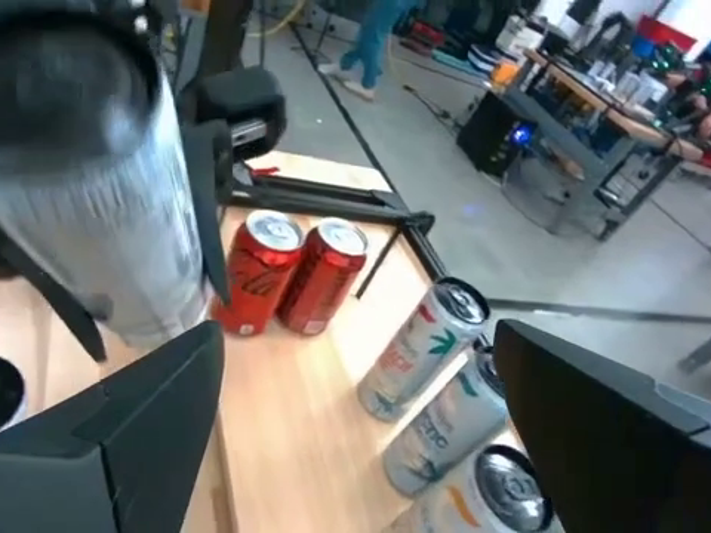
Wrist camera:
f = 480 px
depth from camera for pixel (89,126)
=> Its depth is about 4.4 in.
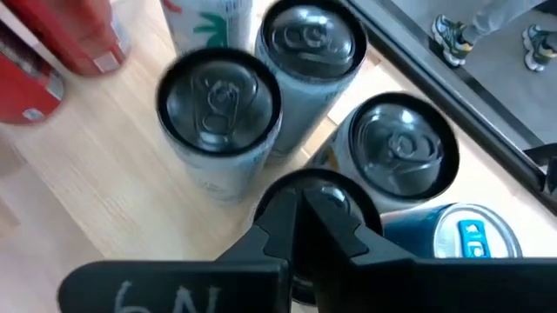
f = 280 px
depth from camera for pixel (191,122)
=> Its depth is about 4.7 in.
